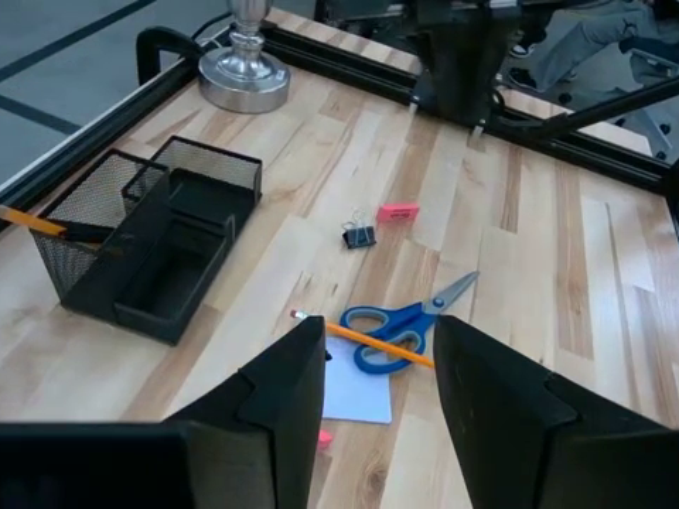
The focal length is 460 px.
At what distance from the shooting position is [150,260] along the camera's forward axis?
1.343 feet

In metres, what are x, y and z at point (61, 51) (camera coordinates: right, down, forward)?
(-1.351, -0.986, 2.219)

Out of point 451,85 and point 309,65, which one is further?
point 309,65

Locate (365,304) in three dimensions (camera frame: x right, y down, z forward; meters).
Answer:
(0.026, 0.050, 0.456)

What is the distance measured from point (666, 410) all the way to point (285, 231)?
1.399 feet

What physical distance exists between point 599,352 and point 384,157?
13.96 inches

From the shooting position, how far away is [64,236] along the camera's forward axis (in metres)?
0.33

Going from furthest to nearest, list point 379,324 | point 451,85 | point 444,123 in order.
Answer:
1. point 444,123
2. point 379,324
3. point 451,85

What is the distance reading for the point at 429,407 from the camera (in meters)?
0.40

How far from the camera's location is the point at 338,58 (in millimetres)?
768

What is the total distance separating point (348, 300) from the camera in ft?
1.50

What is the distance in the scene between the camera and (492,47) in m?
0.33

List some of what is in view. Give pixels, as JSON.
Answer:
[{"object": "black mesh organizer tray", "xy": [154, 243]}]

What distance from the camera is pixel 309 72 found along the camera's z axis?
0.75 metres

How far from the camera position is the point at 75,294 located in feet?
1.21

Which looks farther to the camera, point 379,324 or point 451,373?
point 379,324

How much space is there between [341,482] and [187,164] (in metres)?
0.37

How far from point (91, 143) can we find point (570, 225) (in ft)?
1.98
